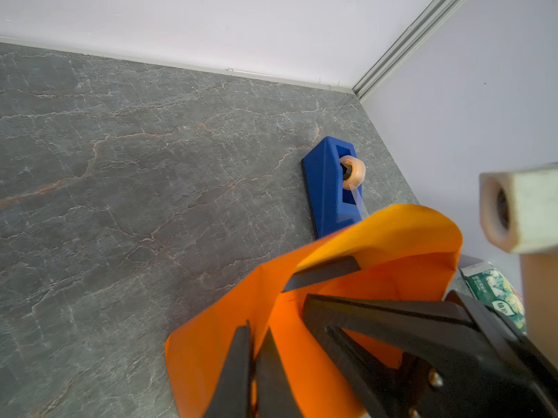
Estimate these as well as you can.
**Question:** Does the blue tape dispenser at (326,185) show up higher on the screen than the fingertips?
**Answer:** Yes.

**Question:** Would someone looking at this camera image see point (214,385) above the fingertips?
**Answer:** No.

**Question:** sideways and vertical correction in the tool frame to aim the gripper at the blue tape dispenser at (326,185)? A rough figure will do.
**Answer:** The alignment correction needed for the blue tape dispenser at (326,185) in gripper coordinates is 12cm to the right and 4cm down.

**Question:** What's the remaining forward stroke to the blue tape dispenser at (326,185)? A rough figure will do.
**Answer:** Along the tool axis, the blue tape dispenser at (326,185) sits beyond the tool tip by 26cm.

